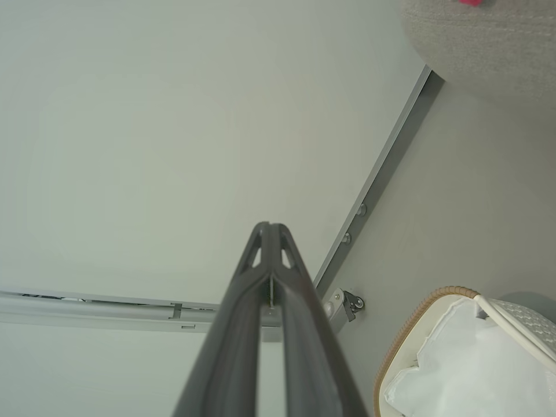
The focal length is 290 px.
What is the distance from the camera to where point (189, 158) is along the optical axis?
613 millimetres

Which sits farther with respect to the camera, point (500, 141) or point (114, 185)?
point (114, 185)

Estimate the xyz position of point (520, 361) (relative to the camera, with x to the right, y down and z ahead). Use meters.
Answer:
(0.306, 0.192, 0.360)

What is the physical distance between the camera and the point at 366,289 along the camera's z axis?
0.77 metres

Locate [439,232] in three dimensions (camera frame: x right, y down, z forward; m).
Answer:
(0.326, 0.049, 0.590)

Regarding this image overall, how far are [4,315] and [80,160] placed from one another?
0.42 meters

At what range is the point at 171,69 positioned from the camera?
1.685ft

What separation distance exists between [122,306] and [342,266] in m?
0.65

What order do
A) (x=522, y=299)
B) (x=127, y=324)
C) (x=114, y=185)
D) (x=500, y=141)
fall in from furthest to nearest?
(x=127, y=324)
(x=114, y=185)
(x=500, y=141)
(x=522, y=299)

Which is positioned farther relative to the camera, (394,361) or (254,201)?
(254,201)

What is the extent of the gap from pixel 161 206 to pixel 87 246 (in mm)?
213

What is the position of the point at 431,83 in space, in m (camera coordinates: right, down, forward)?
(0.354, -0.288, 0.666)

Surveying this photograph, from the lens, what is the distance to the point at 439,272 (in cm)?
57.3

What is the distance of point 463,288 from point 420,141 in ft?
1.37

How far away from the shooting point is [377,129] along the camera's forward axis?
0.65 meters

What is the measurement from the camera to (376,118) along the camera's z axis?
63.2 centimetres

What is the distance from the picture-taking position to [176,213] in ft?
2.24

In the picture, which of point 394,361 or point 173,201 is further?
point 173,201

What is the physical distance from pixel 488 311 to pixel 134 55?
0.65 m

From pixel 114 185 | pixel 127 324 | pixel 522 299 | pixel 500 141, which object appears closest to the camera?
pixel 522 299

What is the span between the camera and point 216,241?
2.468 ft

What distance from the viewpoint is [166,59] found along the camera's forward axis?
503 millimetres

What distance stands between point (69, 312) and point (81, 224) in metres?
0.23
